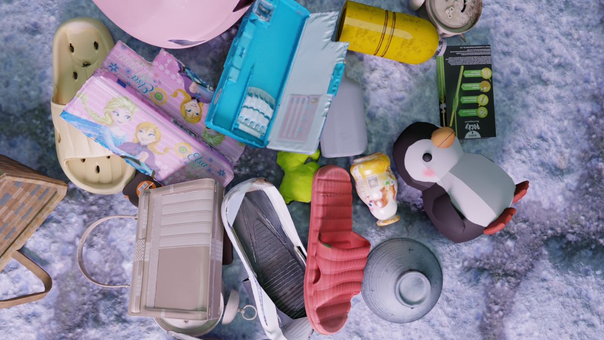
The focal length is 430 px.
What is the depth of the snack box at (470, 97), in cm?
69.7
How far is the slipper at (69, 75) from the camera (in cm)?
61.1
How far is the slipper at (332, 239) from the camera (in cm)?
63.5
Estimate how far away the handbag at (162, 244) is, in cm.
57.8
